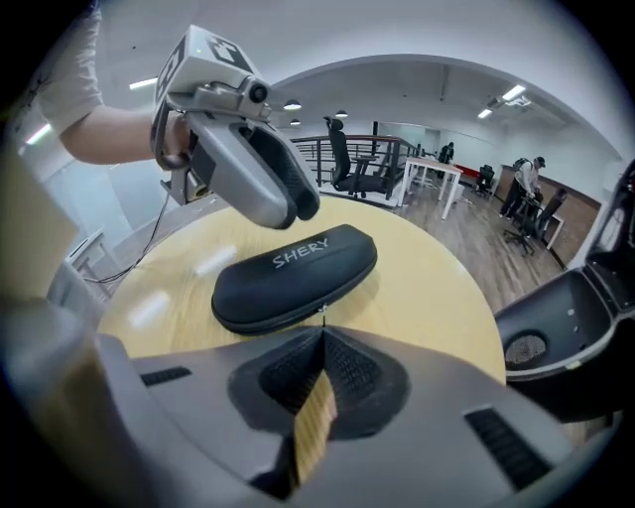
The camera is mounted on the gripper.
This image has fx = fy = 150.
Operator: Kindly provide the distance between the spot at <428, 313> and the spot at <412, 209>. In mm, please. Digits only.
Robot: 2513
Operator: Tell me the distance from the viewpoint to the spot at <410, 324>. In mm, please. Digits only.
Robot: 126
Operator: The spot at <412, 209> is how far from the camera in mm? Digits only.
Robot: 2145
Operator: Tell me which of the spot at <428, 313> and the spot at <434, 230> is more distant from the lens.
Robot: spot at <434, 230>
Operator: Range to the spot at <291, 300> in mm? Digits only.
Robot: 104
